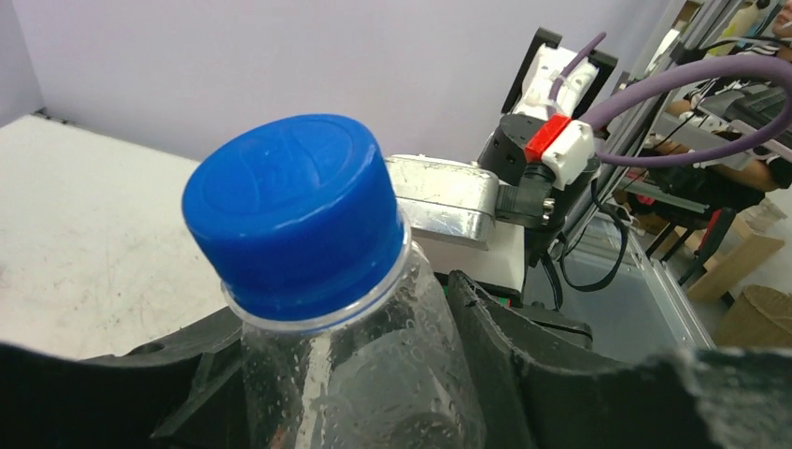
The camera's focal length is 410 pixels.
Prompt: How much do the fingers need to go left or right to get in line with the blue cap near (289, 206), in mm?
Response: left 12

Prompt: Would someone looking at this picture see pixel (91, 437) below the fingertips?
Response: yes

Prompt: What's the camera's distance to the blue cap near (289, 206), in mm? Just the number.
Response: 67

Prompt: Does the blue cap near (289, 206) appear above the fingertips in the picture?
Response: yes

